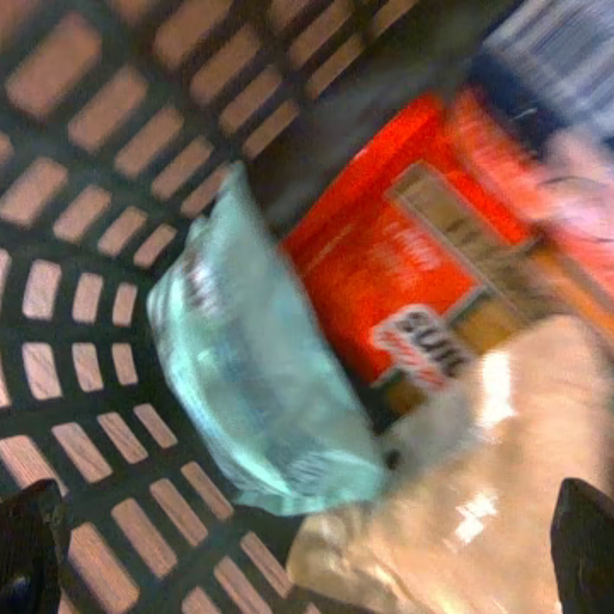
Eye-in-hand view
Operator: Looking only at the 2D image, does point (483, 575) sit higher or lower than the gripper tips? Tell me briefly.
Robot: Point (483, 575) is lower in the 2D image.
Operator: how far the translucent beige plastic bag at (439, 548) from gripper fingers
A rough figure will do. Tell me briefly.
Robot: Looks like 9 cm.
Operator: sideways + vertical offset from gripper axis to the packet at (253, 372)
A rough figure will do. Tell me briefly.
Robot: It's 2 cm left and 3 cm down.
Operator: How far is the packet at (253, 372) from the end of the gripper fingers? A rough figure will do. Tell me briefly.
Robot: Around 10 cm, I'd say.
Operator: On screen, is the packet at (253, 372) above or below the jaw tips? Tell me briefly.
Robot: In the frame, the packet at (253, 372) is above the jaw tips.
